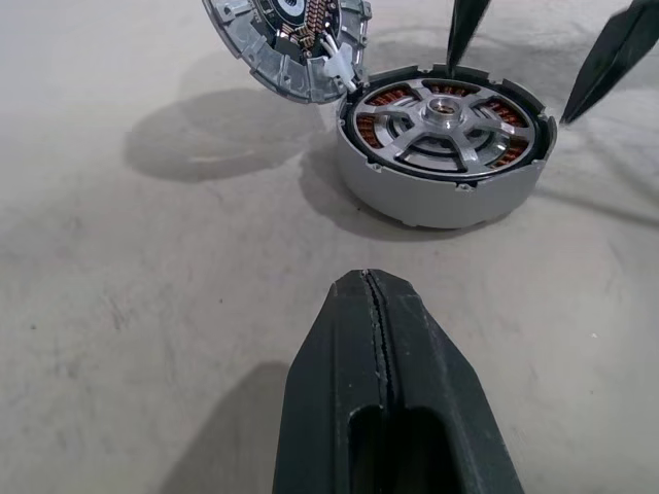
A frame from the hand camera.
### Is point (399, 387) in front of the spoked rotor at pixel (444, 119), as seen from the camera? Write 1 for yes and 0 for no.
1

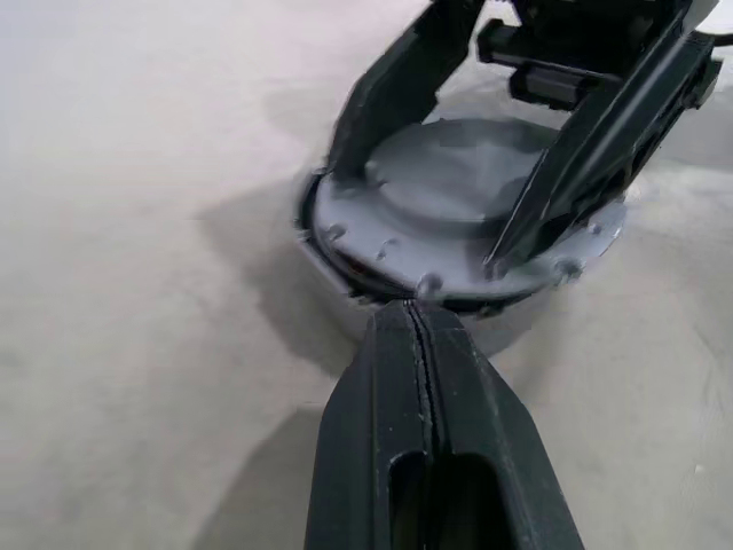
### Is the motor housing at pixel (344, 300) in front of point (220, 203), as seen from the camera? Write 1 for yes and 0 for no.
1

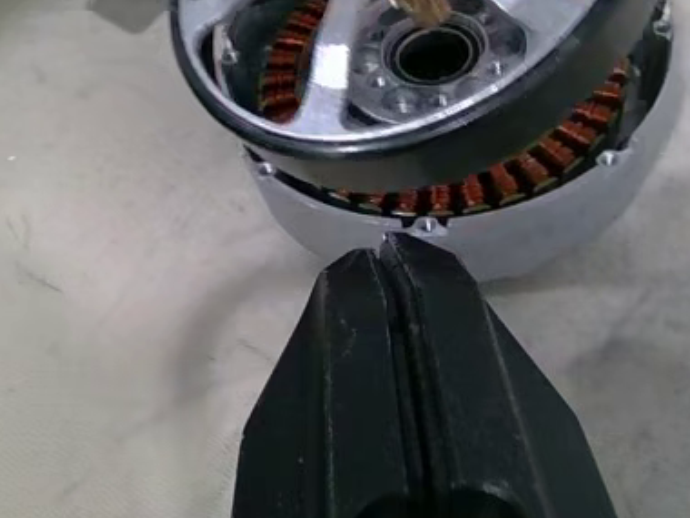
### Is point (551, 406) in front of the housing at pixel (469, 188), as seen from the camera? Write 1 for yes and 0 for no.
1

